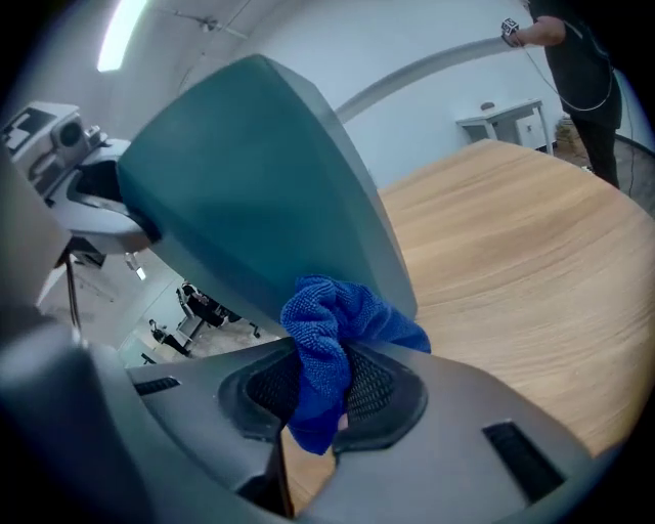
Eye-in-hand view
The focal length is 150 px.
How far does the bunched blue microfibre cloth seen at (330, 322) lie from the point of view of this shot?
3.2 inches
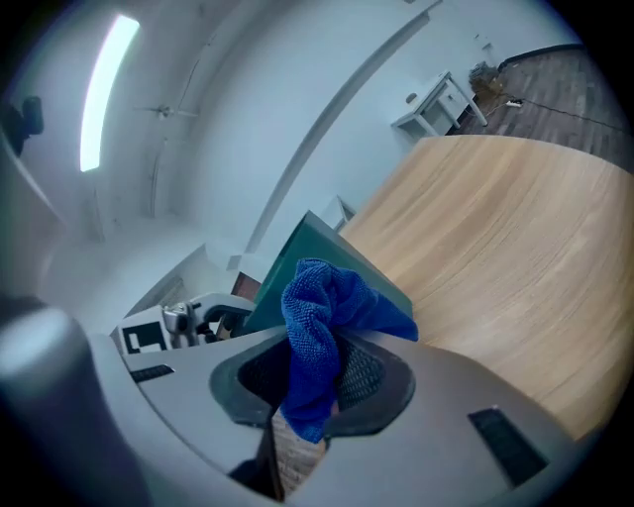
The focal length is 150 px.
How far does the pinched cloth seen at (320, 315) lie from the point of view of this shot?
3.1 inches
